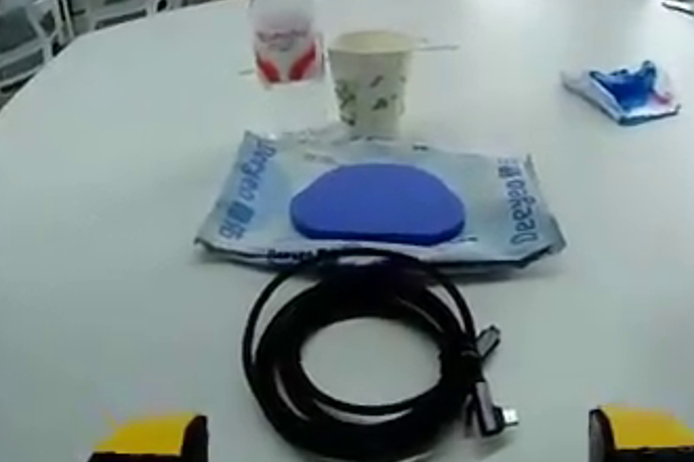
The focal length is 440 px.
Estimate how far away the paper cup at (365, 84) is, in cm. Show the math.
Real span ≈ 5.5 cm
Edge pixels: (335, 84), (404, 84)
Span in the image = 404 - 335 = 69 px
Depth = focal length · real span / span in the image = 440 · 5.5 / 69 = 35.1 cm
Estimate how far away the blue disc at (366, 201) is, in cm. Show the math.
Real span ≈ 10.9 cm
Edge pixels: (295, 197), (463, 207)
Span in the image = √((463 - 295)² + (207 - 197)²) = 168 px
Depth = focal length · real span / span in the image = 440 · 10.9 / 168 = 28.5 cm
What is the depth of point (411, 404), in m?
0.180
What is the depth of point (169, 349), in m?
0.208
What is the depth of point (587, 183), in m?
0.328
